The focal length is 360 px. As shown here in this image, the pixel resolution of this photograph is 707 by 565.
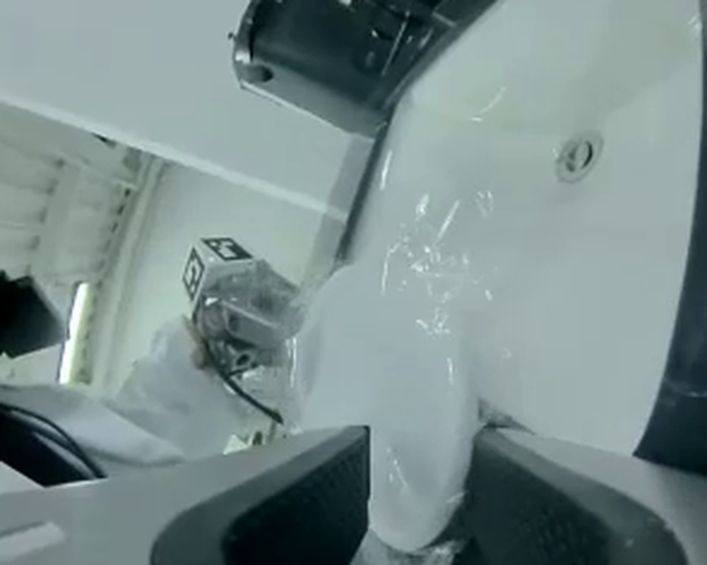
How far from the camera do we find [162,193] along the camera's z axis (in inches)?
155.26

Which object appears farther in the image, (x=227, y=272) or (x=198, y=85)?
(x=198, y=85)

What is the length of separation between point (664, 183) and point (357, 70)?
1227 millimetres

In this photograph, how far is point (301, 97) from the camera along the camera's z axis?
4.265 feet

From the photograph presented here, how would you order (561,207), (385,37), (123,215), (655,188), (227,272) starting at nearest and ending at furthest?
(655,188) < (561,207) < (227,272) < (385,37) < (123,215)

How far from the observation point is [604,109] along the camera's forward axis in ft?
0.863

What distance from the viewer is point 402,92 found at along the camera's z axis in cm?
46.1

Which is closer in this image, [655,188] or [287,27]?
[655,188]

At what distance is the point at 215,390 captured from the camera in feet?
1.568

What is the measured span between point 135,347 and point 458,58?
451.6 cm

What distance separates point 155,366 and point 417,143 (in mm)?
464

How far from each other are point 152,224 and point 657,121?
14.833 ft

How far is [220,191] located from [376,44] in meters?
3.320

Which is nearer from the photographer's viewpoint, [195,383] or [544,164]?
[544,164]

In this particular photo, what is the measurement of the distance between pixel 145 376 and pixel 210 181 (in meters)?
4.028

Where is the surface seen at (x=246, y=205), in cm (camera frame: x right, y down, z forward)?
(-124.8, -87.1, 416.0)

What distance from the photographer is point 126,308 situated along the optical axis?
3.879 metres

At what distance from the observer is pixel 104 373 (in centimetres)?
380.3

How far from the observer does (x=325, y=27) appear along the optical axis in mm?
1141

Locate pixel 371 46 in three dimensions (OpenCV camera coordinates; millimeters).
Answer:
(40, -856, 1177)

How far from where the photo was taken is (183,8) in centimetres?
152.7

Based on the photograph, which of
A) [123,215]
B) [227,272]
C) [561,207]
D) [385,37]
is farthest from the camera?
[123,215]

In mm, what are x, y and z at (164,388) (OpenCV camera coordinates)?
(-256, 143, 474)
